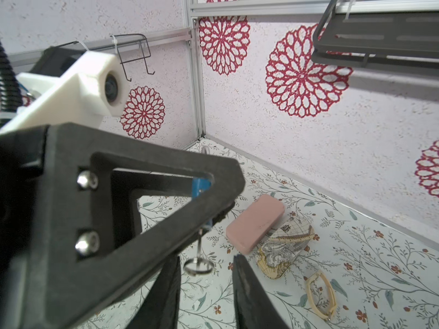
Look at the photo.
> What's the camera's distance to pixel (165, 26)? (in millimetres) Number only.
558
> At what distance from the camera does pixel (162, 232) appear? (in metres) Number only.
0.067
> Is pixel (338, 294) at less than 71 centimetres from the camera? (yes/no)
Yes.
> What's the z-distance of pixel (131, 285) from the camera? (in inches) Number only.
2.5
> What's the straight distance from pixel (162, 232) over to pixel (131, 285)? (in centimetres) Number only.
1.9
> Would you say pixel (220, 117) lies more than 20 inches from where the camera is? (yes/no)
Yes.
